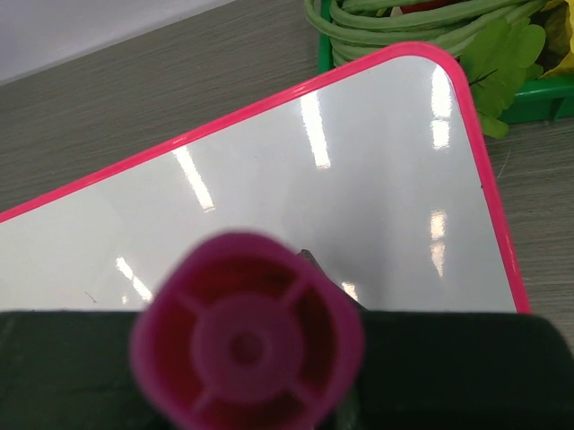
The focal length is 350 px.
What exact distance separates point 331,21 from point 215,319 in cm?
35.0

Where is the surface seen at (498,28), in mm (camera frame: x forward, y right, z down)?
(220, 133, -118)

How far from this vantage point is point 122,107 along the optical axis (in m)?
0.507

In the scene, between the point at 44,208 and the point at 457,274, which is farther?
the point at 44,208

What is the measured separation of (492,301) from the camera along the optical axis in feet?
0.556

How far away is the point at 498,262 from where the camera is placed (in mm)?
165

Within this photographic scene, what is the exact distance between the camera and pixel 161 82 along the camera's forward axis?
1.614ft

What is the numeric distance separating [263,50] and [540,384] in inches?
18.28

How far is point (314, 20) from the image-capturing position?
0.965 feet

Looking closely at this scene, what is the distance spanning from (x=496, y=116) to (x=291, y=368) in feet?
0.763

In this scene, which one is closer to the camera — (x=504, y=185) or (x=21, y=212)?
(x=21, y=212)

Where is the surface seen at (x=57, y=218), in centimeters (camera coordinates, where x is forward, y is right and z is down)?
(21.5, -14.2, 0.2)

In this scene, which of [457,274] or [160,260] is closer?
[457,274]

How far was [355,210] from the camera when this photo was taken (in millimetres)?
172

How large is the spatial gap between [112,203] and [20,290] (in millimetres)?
107

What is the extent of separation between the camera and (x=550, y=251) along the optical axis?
261 millimetres

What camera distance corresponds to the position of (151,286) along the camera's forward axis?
0.210m
